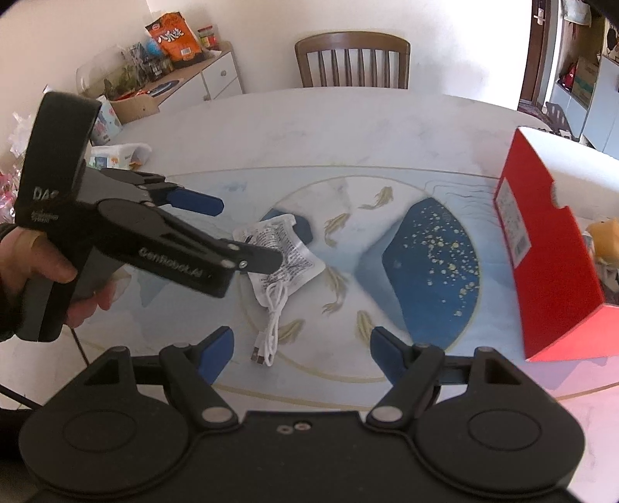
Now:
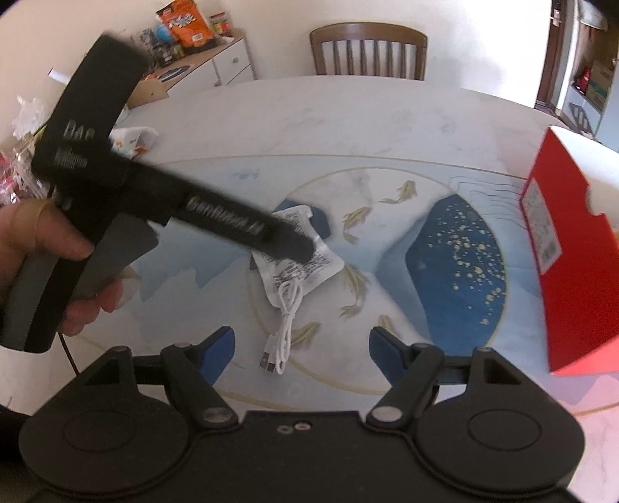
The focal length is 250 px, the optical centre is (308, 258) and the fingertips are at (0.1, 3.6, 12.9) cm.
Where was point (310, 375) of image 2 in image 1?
[296, 367]
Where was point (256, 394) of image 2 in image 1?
[247, 386]
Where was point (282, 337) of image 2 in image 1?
[270, 332]
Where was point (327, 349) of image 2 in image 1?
[310, 342]
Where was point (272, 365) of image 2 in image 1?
[262, 358]
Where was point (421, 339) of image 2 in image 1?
[398, 331]
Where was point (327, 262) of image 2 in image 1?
[309, 265]
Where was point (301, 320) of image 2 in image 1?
[287, 317]
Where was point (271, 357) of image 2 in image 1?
[261, 351]
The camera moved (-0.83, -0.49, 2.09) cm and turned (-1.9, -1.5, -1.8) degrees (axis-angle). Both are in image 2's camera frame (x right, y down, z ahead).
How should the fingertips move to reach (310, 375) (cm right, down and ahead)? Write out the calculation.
Match in image 1: (296, 367)
Lens distortion: too large to triangulate
Estimated depth ≈ 16.6 cm
Right of the camera ≈ 0.1 cm
Down from the camera ≈ 8.5 cm
Offset = (right, down, depth) − fingertips = (0.1, 8.5, 16.6) − (0.1, 3.6, 12.9) = (0.0, 4.9, 3.7) cm
Between the fingers? no
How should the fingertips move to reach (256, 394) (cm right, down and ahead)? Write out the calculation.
Match in image 1: (247, 386)
Lens distortion: too large to triangulate
Estimated depth ≈ 16.6 cm
Right of the camera ≈ -4.0 cm
Down from the camera ≈ 10.4 cm
Offset = (right, down, depth) − fingertips = (-4.0, 10.4, 16.6) − (0.1, 3.6, 12.9) = (-4.1, 6.8, 3.7) cm
Between the fingers? no
